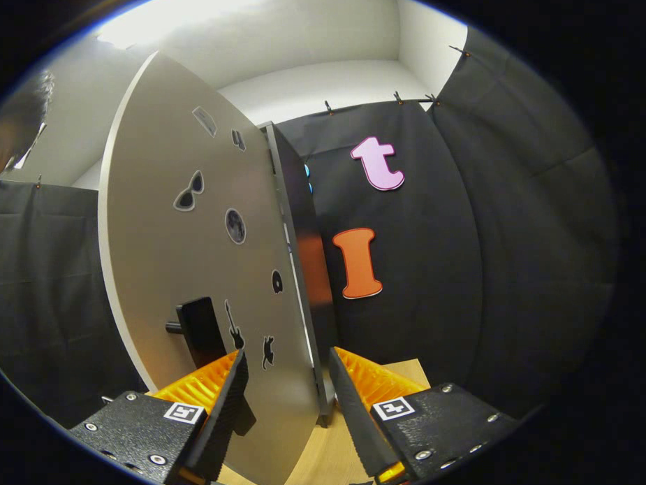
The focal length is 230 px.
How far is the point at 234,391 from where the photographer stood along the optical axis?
88mm

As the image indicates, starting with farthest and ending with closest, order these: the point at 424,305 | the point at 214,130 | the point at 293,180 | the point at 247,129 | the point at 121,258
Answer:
the point at 424,305, the point at 293,180, the point at 247,129, the point at 214,130, the point at 121,258

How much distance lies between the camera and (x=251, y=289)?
23.2 centimetres

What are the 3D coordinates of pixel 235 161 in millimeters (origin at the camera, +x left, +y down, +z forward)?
(107, -117, 251)

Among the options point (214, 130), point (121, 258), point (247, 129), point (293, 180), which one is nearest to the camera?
point (121, 258)

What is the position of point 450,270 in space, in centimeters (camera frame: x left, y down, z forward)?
(-46.6, 10.6, 71.6)

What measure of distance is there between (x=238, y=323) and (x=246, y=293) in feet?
0.133

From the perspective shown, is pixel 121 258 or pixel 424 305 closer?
pixel 121 258

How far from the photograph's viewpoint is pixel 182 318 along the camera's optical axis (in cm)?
9.9

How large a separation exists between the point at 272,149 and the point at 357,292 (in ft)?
1.880

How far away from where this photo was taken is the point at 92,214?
2.287 feet

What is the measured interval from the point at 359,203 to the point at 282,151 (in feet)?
1.304

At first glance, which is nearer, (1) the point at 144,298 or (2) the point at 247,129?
(1) the point at 144,298

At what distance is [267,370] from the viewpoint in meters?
0.221

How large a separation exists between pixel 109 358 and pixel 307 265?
964 millimetres

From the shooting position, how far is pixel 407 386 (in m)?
0.083

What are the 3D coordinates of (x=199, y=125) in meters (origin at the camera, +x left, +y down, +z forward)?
(0.122, -0.143, 0.179)

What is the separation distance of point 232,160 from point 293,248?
201 mm

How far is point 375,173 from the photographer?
75.6 cm

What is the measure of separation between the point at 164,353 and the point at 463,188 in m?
0.958

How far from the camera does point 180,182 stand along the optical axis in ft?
0.480

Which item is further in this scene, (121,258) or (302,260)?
(302,260)

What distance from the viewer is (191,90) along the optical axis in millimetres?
167
